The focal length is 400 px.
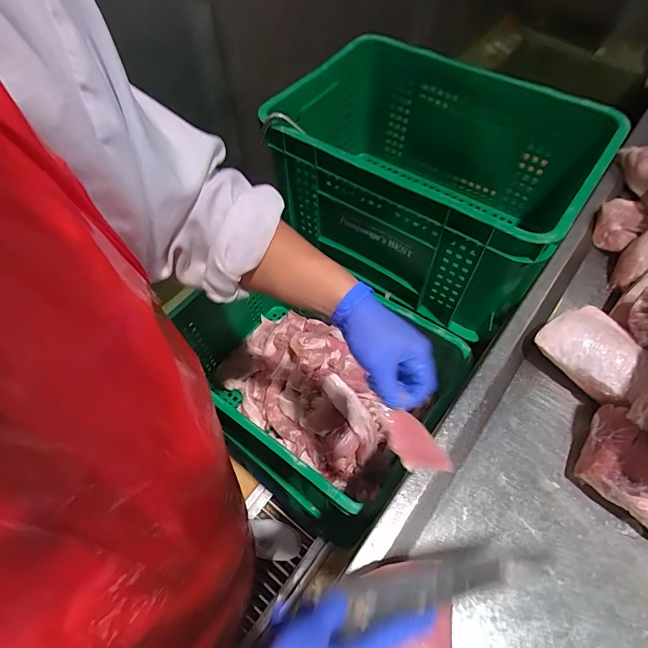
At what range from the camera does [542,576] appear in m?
0.46

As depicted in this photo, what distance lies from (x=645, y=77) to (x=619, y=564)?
2.22 m

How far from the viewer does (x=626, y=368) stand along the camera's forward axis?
21.16 inches

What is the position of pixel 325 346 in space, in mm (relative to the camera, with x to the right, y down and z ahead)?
(1, 48, 824)

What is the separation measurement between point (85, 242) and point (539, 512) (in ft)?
1.87

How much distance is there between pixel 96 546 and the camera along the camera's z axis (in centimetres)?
23.1

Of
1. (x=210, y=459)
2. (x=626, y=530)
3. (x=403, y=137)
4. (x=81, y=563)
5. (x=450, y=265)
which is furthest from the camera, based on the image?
(x=403, y=137)

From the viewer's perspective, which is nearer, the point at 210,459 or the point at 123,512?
the point at 123,512

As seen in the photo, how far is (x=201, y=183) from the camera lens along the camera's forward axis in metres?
0.39

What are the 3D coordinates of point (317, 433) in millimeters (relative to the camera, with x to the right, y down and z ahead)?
(-13, 217, 772)

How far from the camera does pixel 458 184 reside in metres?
0.92

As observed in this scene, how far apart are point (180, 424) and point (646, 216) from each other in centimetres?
84.1

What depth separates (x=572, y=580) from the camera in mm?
460

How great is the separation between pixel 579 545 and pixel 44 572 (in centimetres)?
55.9

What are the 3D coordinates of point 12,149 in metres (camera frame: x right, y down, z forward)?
(-0.142, -0.079, 0.182)

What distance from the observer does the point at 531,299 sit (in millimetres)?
672

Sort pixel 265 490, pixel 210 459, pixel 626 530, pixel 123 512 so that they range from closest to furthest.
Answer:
1. pixel 123 512
2. pixel 210 459
3. pixel 626 530
4. pixel 265 490

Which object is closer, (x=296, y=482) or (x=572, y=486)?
(x=572, y=486)

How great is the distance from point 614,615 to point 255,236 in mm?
582

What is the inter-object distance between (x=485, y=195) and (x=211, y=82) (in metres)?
0.62

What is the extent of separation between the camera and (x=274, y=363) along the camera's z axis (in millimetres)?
911

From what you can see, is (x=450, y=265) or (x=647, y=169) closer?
(x=450, y=265)

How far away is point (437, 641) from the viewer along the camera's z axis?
14.94 inches
